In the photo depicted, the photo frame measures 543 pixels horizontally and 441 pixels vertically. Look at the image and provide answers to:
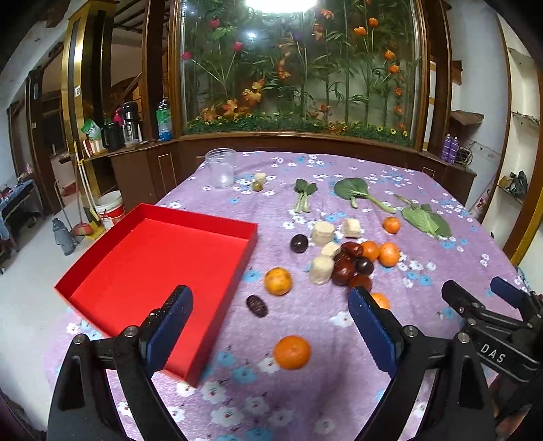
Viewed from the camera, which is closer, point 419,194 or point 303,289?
point 303,289

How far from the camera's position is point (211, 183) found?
512 mm

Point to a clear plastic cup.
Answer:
(221, 168)

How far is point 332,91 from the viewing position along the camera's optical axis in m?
1.16

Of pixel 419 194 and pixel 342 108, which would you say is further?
pixel 342 108

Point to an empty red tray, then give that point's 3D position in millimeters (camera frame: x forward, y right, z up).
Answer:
(163, 265), at (270, -155, -52)

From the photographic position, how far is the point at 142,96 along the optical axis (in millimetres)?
1126

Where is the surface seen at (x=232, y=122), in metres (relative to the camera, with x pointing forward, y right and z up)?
(1.300, -0.264, 0.739)

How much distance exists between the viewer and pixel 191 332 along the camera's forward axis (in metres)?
0.19

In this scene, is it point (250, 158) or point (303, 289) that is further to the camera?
point (250, 158)

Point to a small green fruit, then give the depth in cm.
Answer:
(257, 186), 47.4 cm

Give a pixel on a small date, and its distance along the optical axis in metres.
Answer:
[257,306], 0.216 metres

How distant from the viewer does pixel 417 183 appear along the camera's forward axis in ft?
1.91

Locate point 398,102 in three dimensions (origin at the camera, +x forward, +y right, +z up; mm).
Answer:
(1121, 942, 933)

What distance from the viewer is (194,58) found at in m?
1.04

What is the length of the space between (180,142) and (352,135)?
48.62 inches

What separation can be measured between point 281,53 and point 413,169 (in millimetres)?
1266

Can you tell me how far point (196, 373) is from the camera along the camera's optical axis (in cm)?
14.6

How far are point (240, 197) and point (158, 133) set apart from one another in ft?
4.34

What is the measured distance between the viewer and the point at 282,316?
0.720ft

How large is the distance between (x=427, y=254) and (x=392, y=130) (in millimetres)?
1351
